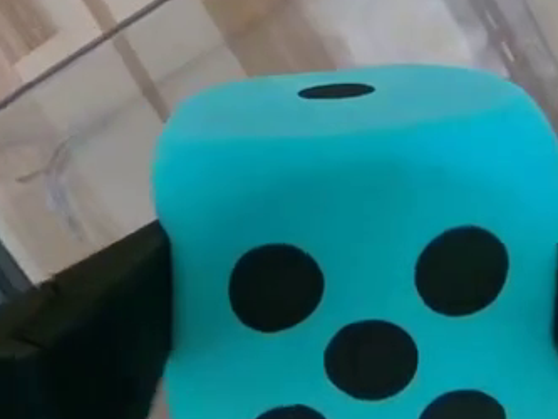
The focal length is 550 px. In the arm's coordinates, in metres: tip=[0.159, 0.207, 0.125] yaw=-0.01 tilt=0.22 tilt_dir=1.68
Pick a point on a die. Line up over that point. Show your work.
Die: pixel (364, 200)
Going straight down, the gripper lands at: (363, 236)
Error right in the picture ≈ -0.002 m
Error up in the picture ≈ 0.013 m
Picture right, in the arm's axes = (cos(yaw), sin(yaw)) = (cos(-0.01), sin(-0.01)) = (1.000, -0.010)
Picture up, in the arm's axes = (-sin(yaw), cos(yaw)) = (0.010, 1.000)
Move = error right * picture right + error up * picture up = -0.002 * (1.000, -0.010) + 0.013 * (0.010, 1.000) = (-0.002, 0.013) m
New position = tip + move = (0.159, 0.207) + (-0.002, 0.013) = (0.157, 0.220) m
Length of the move = sqrt((-0.002)^2 + 0.013^2) = 0.013 m
Lined up already (within 0.02 m)? 0.013 < 0.02, so yes
